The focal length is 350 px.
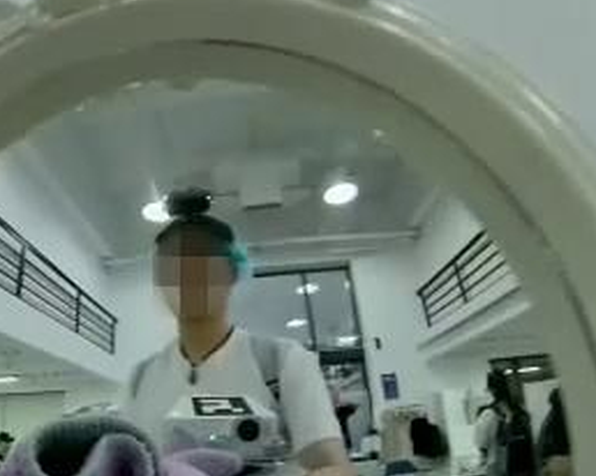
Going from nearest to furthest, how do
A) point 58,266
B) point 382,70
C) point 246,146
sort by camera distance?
point 382,70 → point 58,266 → point 246,146

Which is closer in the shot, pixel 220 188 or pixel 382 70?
pixel 382 70

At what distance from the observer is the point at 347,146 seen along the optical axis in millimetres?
5444

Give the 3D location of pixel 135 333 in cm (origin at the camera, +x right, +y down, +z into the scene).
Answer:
(-270.6, 153.2, 531.5)

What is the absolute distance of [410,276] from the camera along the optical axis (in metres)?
7.180

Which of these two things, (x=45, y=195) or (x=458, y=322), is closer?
(x=45, y=195)

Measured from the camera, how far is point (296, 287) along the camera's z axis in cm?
671.9

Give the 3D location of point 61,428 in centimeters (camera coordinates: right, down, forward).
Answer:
(-6.0, 4.7, 6.6)

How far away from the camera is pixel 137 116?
4195 millimetres

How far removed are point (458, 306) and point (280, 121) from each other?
153.86 inches

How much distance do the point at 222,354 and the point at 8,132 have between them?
515 mm

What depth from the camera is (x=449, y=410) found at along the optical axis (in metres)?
5.616

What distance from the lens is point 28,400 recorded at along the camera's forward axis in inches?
152.10

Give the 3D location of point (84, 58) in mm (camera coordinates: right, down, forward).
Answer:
(-132, -134, 214)

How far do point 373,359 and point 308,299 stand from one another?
1594 mm

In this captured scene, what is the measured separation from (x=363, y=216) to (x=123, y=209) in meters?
4.139

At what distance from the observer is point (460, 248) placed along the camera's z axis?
5.836 meters

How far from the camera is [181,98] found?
4230 millimetres

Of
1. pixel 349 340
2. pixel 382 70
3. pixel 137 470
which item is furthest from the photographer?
pixel 349 340

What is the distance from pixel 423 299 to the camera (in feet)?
22.675

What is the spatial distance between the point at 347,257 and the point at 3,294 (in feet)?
19.195

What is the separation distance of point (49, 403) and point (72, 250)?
98.12 inches

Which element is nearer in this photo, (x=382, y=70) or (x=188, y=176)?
(x=382, y=70)
